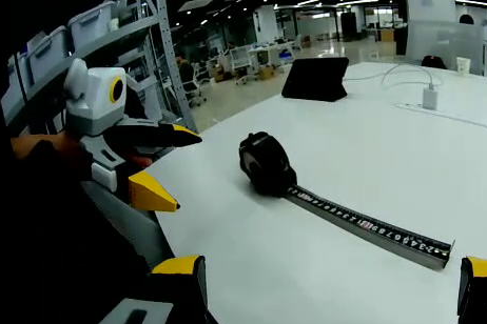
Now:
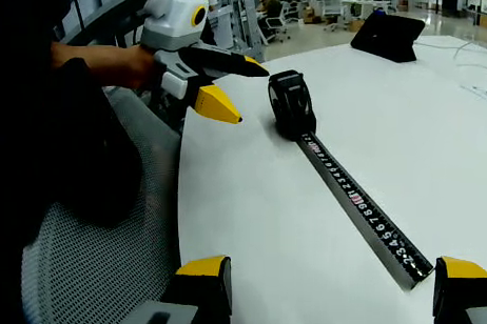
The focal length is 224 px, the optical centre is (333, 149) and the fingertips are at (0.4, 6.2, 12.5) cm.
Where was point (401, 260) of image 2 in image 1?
[425, 251]
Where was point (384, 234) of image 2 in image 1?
[403, 240]
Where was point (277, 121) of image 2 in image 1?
[255, 184]
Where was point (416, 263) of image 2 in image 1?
[438, 248]
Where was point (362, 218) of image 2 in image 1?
[379, 237]
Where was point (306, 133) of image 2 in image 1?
[290, 187]
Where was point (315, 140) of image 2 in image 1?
[302, 190]
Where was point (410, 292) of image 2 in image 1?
[442, 270]
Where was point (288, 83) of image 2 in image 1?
[263, 145]
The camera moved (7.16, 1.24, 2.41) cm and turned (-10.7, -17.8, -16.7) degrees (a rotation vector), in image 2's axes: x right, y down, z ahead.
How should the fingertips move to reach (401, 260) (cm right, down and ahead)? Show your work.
Match in image 1: (425, 251)
Lens distortion: noticeable, but triangulation still works here
Corrected for the turn = (425, 251) rotated by (10.7, 17.8, 16.7) degrees = (475, 251)
Shift in x = 475 − 401 = 74 px
Pixels from centre = 475 − 333 = 142 px
Depth = (focal length × move right − pixels from centre × move ahead) / shift = (224 × 7.16 − 142 × 2.41) / 74 = (1603.84 − 342.22) / 74 = 1261.62 / 74 = 17.0 cm
Right of the camera ≈ 5.9 cm
Down from the camera ≈ 9.5 cm
From the fingertips = (right, down, depth) − fingertips = (5.9, 9.5, 17.0) − (0.4, 6.2, 12.5) = (5.5, 3.3, 4.5) cm
Between the fingers? no
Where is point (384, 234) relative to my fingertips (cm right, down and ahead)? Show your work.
Match in image 1: (403, 240)
Lens distortion: noticeable, but triangulation still works here
Corrected for the turn = (403, 240) rotated by (10.7, 17.8, 16.7) degrees = (454, 231)
Shift in x = 454 − 384 = 70 px
Pixels from centre = 454 − 333 = 121 px
Depth = (focal length × move right − pixels from centre × move ahead) / shift = (224 × 7.16 − 121 × 2.41) / 70 = (1603.84 − 291.61) / 70 = 1312.23 / 70 = 18.7 cm
Right of the camera ≈ 4.6 cm
Down from the camera ≈ 7.6 cm
From the fingertips = (right, down, depth) − fingertips = (4.6, 7.6, 18.7) − (0.4, 6.2, 12.5) = (4.2, 1.4, 6.2) cm
Between the fingers? no
